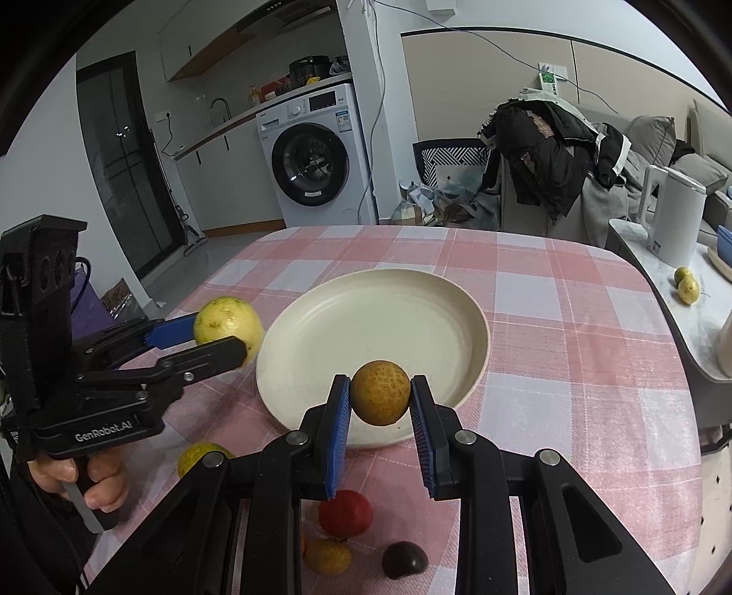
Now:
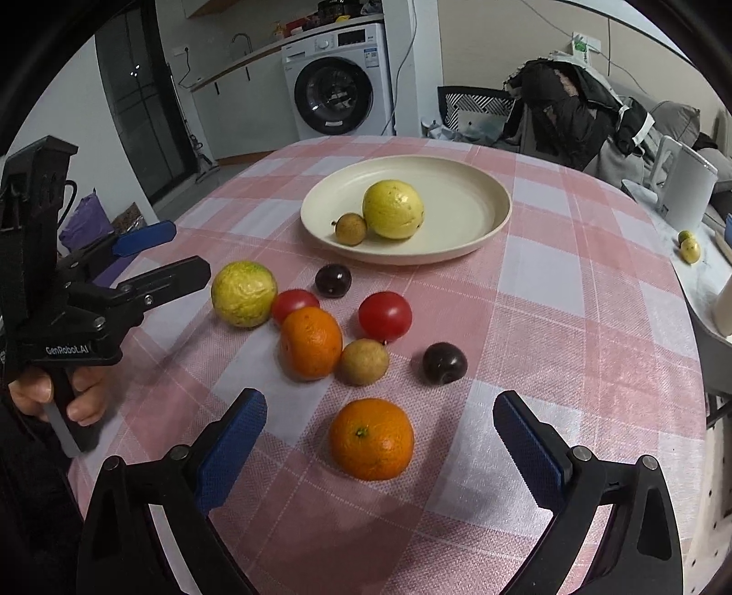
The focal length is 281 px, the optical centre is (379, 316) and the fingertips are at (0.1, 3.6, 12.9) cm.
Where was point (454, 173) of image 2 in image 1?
[427, 288]
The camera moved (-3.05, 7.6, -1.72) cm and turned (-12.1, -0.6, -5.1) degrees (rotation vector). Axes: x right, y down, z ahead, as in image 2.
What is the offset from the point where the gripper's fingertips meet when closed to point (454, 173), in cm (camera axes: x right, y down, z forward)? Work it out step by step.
Same point in image 1: (427, 288)
Lens distortion: too large to triangulate
Depth ≈ 26.2 cm
Right of the camera ≈ 8.0 cm
Down from the camera ≈ -15.1 cm
From the fingertips = (right, down, depth) - fingertips = (8.0, -15.1, 26.2) - (0.1, 3.6, 12.9) = (7.9, -18.7, 13.3) cm
Would the fingertips close on that exact spot? no
